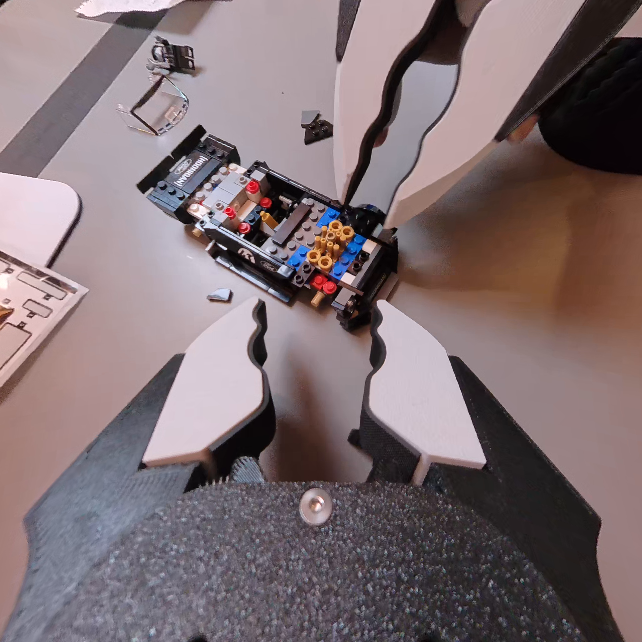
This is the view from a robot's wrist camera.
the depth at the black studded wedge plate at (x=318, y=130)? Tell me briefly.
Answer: Looks like 21.9 centimeters.
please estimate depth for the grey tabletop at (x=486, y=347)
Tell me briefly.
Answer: 16.2 centimeters.
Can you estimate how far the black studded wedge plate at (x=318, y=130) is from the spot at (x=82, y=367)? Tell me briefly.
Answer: 24.0 centimeters
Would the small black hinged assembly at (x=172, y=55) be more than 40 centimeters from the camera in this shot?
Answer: no
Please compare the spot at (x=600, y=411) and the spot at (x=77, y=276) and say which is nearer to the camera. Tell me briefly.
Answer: The spot at (x=600, y=411) is closest.
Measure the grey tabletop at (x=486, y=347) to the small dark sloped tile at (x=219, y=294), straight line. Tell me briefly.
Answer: Roughly 17.1 centimeters.
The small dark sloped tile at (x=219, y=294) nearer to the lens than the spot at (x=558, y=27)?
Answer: no
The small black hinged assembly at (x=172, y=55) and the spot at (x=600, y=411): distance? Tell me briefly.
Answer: Around 42.1 centimeters.
